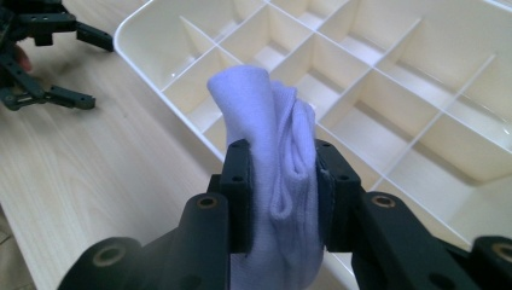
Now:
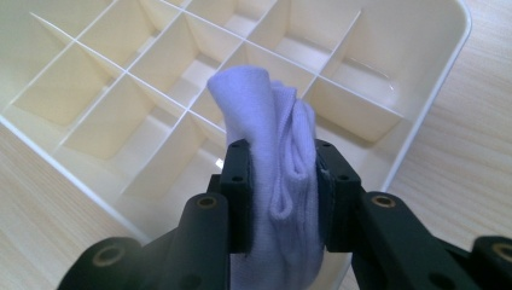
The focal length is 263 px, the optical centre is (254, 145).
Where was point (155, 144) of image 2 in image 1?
hidden
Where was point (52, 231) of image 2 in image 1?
[169, 201]
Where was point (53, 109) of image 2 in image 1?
[184, 99]
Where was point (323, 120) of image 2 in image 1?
[427, 150]
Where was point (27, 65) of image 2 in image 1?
[167, 59]
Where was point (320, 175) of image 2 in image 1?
on the gripper
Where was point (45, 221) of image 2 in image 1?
[164, 192]
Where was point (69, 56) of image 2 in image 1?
[208, 57]
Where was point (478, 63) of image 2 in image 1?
out of view
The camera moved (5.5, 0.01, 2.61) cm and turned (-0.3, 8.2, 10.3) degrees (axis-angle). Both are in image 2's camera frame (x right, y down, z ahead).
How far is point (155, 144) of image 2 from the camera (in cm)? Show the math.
Match in image 1: hidden, so can't triangulate
Depth by eye ≈ 21.5 cm
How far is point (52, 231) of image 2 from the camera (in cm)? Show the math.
Match in image 1: (169, 201)
Lens distortion: small
Without the rotation = (169, 201) rotated by (0.3, -8.2, -10.3) degrees = (138, 221)
Disparity in x = 138 − 52 = 86 px
Pixels from centre = 138 − 254 = -116 px
Depth = (focal length × move right − pixels from centre × move ahead) ÷ disparity = (263 × 5.5 − (-116) × 2.61) ÷ 86 = (1446.5 − (-302.76)) ÷ 86 = 1749.26 ÷ 86 = 20.3 cm
